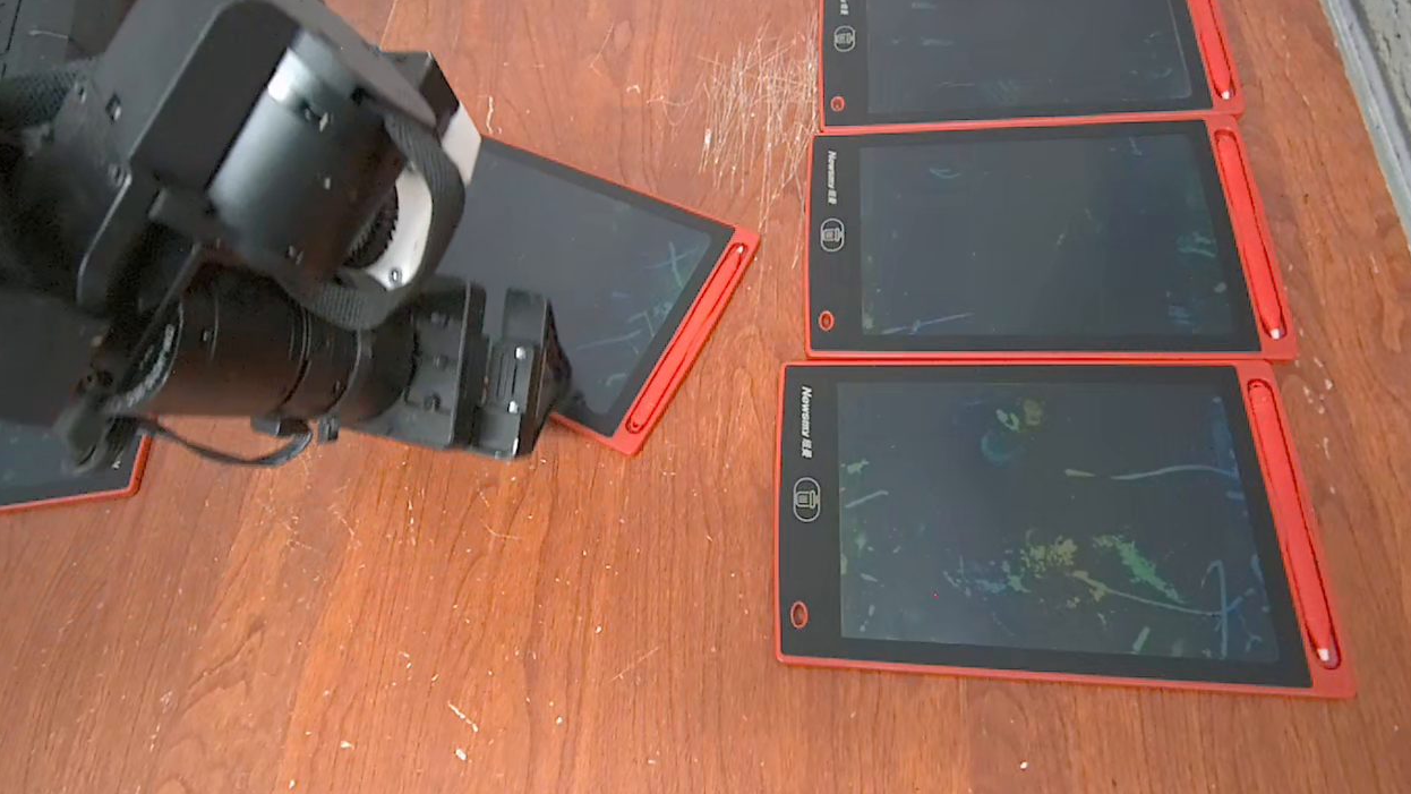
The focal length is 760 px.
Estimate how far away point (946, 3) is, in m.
0.472
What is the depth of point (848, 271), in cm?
40.4
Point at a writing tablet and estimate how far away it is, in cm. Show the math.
Location: (1051, 31)
Opposite edges: (822, 38), (1217, 23)
Span in pixels = sqrt((1217 - 822)**2 + (38 - 23)**2) = 395 px
Actual span ~ 22.5 cm
Distance from the camera = focal length * actual span / span in pixels = 760 * 22.5 / 395 = 43.3 cm
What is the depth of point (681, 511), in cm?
36.6
